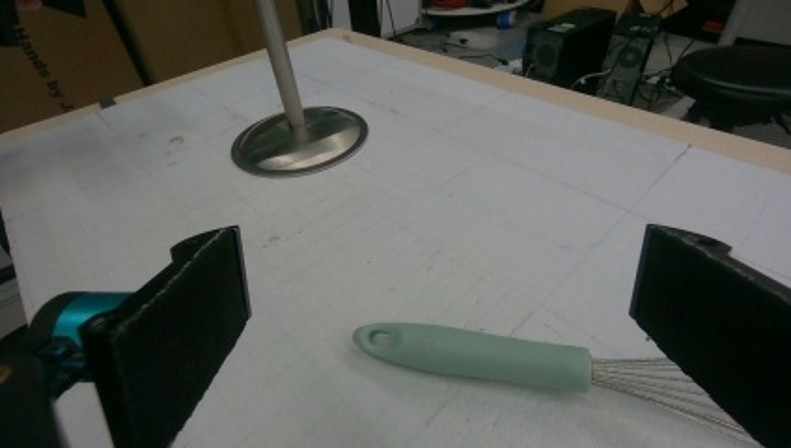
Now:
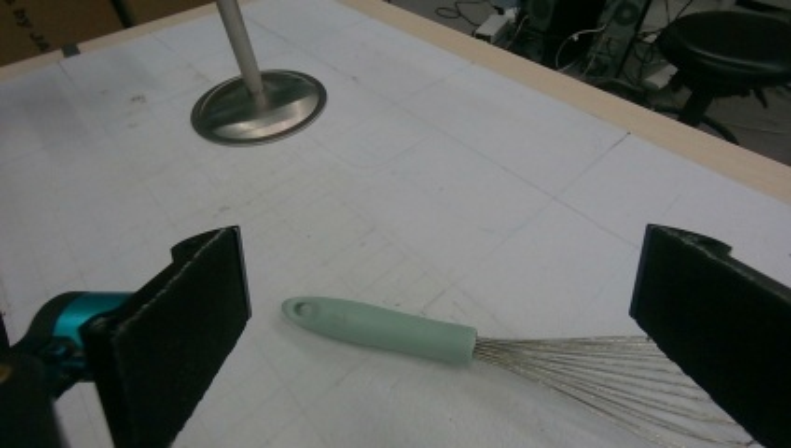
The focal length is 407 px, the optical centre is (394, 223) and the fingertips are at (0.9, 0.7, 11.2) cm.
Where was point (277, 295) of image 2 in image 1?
[343, 325]
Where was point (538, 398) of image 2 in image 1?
[673, 431]
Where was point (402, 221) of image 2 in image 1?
[468, 242]
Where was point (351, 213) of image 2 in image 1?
[412, 237]
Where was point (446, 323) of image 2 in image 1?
[553, 345]
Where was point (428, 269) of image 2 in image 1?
[508, 290]
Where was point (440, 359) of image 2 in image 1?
[547, 388]
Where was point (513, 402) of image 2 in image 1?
[644, 437]
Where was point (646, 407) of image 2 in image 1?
out of view
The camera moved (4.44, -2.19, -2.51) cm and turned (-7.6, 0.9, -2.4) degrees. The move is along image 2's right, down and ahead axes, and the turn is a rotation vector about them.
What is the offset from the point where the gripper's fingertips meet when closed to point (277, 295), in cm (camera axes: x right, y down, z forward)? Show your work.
Match in image 1: (343, 325)
Lens distortion: small
Without the rotation = (343, 325) rotated by (7.6, -0.9, 2.4) degrees = (335, 267)
Shift in x = 335 − 277 = 58 px
Pixels from centre = 335 − 394 = -59 px
Depth = (focal length × move right − pixels from centre × move ahead) ÷ shift = (407 × 4.44 − (-59) × (-2.51)) ÷ 58 = (1807.08 − 148.09) ÷ 58 = 1658.99 ÷ 58 = 28.6 cm
Right of the camera = (x − centre x) × depth ÷ focal length = (277 − 394) × 28.6 ÷ 407 = -8.2 cm
Down from the camera = (y − centre y) × depth ÷ focal length = (295 − 223) × 28.6 ÷ 407 = 5.1 cm
Offset = (right, down, depth) − fingertips = (-8.2, 5.1, 28.6) − (0.9, 0.7, 11.2) = (-9.1, 4.4, 17.4) cm
Would the fingertips close on that exact spot? no
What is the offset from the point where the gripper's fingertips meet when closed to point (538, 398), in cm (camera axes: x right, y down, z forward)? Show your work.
Match in image 1: (673, 431)
Lens distortion: small
Without the rotation = (673, 431) rotated by (7.6, -0.9, 2.4) degrees = (641, 376)
Shift in x = 641 − 538 = 103 px
Pixels from centre = 641 − 394 = 247 px
Depth = (focal length × move right − pixels from centre × move ahead) ÷ shift = (407 × 4.44 − 247 × (-2.51)) ÷ 103 = (1807.08 − (-619.97)) ÷ 103 = 2427.05 ÷ 103 = 23.6 cm
Right of the camera = (x − centre x) × depth ÷ focal length = (538 − 394) × 23.6 ÷ 407 = 8.3 cm
Down from the camera = (y − centre y) × depth ÷ focal length = (398 − 223) × 23.6 ÷ 407 = 10.1 cm
Offset = (right, down, depth) − fingertips = (8.3, 10.1, 23.6) − (0.9, 0.7, 11.2) = (7.4, 9.4, 12.4) cm
Would the fingertips close on that exact spot? no
